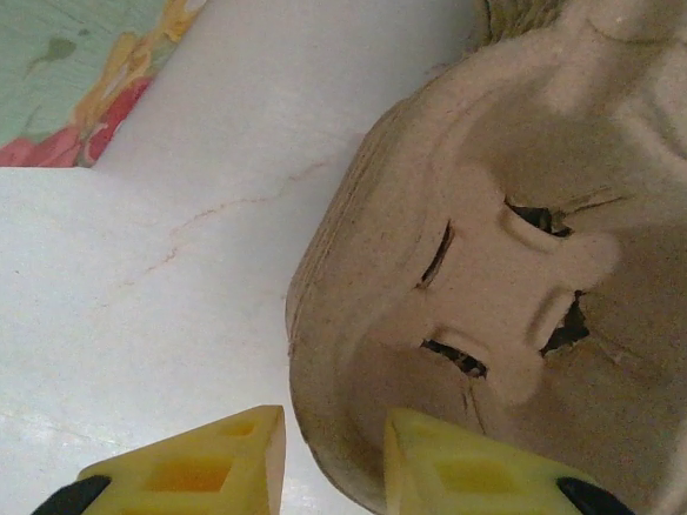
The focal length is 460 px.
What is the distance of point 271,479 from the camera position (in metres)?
0.075

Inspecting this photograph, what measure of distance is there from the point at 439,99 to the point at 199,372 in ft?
0.447

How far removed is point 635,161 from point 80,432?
7.78 inches

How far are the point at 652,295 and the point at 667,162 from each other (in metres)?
0.040

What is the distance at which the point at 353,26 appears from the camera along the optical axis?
16.6 cm

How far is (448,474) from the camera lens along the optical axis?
7.1 centimetres

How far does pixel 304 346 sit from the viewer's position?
0.088 meters

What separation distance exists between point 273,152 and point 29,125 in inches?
3.06

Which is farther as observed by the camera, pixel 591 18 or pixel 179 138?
pixel 179 138

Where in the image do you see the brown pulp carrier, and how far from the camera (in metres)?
[508, 274], 0.134 metres

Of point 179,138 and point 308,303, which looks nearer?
point 308,303

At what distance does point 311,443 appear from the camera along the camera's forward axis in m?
0.091

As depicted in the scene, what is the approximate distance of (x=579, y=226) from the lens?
0.412 feet

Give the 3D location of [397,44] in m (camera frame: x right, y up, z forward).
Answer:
(0.019, 0.077, 0.168)

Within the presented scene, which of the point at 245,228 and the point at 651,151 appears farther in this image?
the point at 245,228

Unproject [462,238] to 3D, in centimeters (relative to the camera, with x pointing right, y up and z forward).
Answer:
(3.3, 0.5, 13.1)

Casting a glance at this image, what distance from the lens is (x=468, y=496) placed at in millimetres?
60

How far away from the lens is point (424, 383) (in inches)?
4.80
